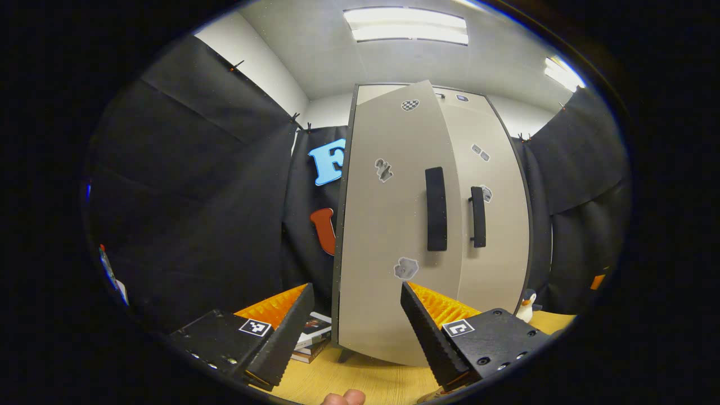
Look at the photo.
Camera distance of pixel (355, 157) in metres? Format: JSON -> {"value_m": 0.468}
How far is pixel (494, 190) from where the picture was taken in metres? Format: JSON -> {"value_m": 0.364}
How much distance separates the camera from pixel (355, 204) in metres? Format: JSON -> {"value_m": 0.437}
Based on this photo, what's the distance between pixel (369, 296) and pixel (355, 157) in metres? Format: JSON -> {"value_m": 0.394}
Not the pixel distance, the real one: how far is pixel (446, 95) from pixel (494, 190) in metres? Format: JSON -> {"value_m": 0.439}
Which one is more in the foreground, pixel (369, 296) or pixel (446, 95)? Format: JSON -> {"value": "pixel (369, 296)"}
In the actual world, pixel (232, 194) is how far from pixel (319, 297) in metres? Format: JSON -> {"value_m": 0.781}
